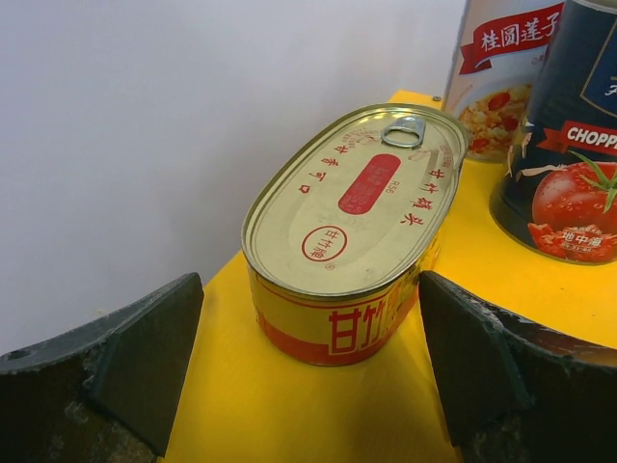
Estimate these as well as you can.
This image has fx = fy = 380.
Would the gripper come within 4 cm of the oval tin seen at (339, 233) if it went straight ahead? Yes
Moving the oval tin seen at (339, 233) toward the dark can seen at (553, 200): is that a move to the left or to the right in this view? Right
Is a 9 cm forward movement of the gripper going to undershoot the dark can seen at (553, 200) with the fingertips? No
